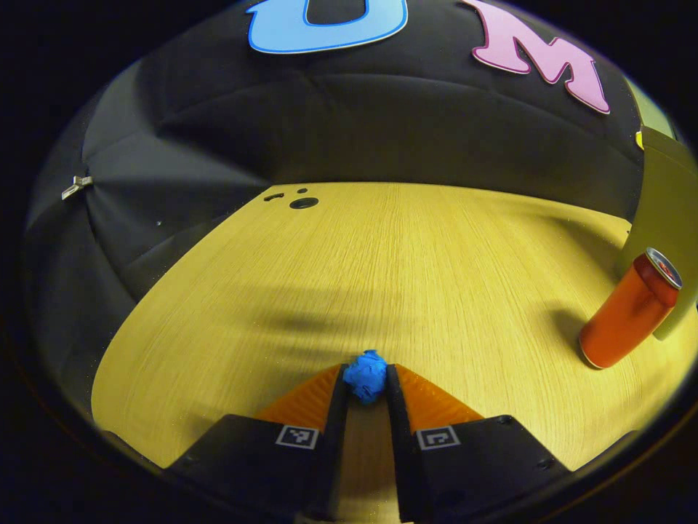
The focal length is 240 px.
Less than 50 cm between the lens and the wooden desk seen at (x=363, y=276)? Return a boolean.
true
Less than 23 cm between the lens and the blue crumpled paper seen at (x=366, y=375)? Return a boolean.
true
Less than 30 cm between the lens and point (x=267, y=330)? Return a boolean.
true
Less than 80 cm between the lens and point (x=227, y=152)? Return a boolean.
true
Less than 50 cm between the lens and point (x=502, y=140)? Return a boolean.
true
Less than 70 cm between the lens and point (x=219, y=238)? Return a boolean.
true
